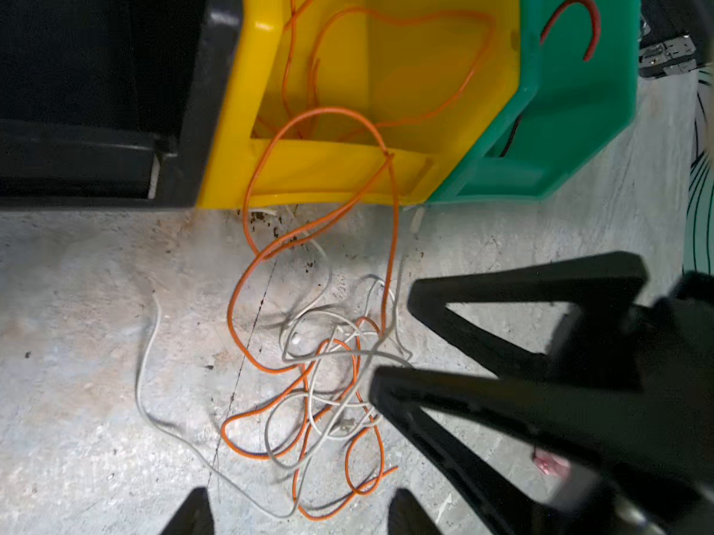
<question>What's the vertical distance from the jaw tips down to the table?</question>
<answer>The tips are 97 mm up.</answer>
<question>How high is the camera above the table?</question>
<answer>It's 172 mm up.</answer>
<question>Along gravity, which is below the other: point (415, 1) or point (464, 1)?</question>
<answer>Point (415, 1) is lower.</answer>
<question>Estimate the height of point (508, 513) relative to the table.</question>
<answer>Its height is 111 mm.</answer>
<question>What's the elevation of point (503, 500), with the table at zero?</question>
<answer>Its height is 109 mm.</answer>
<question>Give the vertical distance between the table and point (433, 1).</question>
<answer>It's 44 mm up.</answer>
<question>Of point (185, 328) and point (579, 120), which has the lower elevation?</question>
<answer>Point (185, 328) is lower.</answer>
